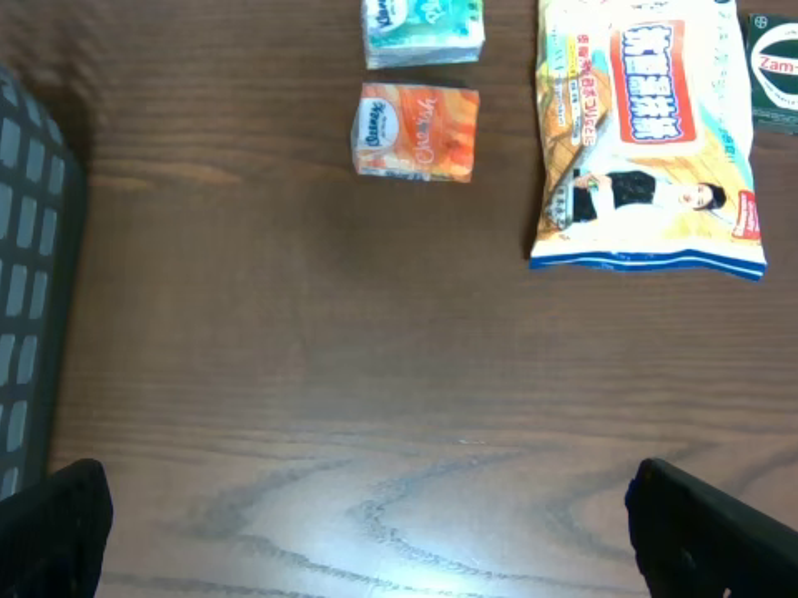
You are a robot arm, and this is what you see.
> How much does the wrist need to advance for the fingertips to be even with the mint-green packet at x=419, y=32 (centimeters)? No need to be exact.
30 cm.
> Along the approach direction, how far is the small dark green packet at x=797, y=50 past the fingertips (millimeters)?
285 mm.
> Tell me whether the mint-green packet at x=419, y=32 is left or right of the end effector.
Right.
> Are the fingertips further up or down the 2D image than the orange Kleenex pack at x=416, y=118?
Down.
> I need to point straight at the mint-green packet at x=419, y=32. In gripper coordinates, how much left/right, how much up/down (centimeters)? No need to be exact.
Right by 3 cm / up by 7 cm.
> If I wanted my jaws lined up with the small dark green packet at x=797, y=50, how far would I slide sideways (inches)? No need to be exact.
Right by 10 in.
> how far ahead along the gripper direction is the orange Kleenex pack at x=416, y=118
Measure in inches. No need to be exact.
11 in.
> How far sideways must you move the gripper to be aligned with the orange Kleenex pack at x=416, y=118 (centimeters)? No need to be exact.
Right by 3 cm.
